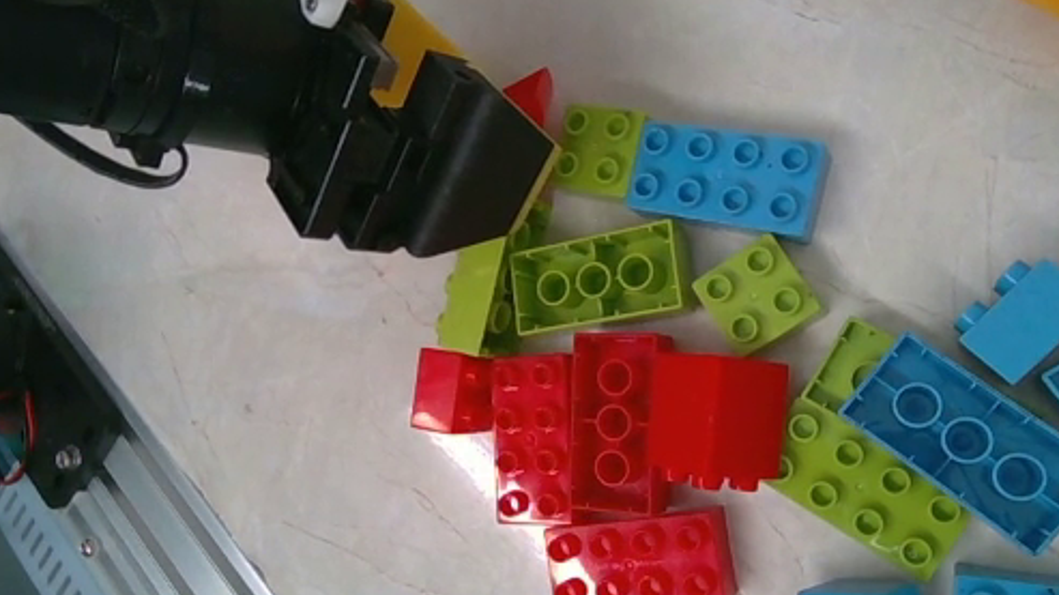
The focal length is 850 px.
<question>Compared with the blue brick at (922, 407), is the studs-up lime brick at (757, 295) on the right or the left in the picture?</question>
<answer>Left.</answer>
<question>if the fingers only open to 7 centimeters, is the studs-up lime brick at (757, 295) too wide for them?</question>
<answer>No.</answer>
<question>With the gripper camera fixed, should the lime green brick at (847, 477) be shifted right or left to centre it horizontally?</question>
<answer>Left.</answer>
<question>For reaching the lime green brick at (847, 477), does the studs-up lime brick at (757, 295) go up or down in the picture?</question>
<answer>Down.</answer>
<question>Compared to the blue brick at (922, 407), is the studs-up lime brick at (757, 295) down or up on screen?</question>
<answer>Up.</answer>
